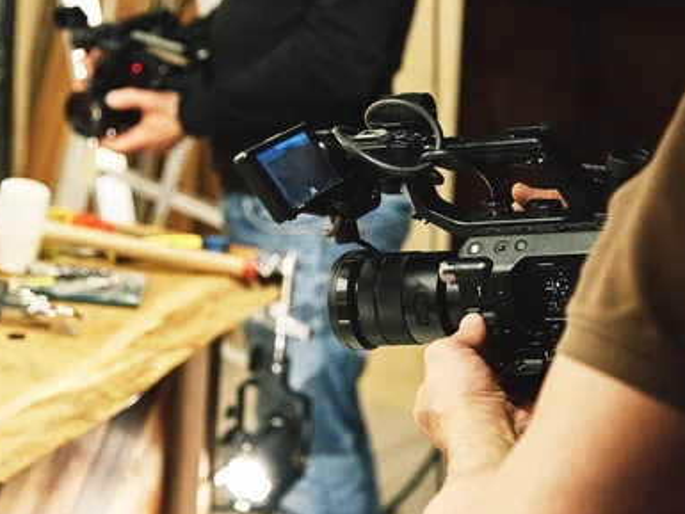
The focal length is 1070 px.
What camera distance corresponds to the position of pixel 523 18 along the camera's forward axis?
2684mm

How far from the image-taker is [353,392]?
186 centimetres

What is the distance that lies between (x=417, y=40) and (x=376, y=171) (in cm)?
223

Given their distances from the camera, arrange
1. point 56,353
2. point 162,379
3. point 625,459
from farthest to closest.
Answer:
1. point 162,379
2. point 56,353
3. point 625,459

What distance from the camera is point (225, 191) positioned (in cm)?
186

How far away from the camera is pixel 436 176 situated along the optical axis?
0.82 metres

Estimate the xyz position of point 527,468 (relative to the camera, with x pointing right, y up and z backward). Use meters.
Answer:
(0.10, -0.11, -0.59)

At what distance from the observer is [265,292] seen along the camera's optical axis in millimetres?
1581

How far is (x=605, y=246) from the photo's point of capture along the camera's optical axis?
58 centimetres

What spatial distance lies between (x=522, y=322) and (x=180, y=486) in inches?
40.4

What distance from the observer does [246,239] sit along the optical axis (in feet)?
6.06

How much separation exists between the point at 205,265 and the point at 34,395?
0.50 m

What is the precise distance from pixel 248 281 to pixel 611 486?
106 centimetres

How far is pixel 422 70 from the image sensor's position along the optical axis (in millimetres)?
3016

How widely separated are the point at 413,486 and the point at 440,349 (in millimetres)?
2049

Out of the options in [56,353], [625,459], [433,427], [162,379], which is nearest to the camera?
[625,459]

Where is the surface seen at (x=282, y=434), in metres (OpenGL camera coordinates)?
(-0.10, -0.28, -1.71)

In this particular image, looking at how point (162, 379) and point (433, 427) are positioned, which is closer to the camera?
point (433, 427)

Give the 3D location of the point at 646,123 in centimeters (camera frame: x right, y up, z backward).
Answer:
(74, 32, -261)

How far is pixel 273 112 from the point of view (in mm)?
1724

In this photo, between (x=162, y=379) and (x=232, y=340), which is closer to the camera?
(x=162, y=379)

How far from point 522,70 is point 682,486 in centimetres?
223
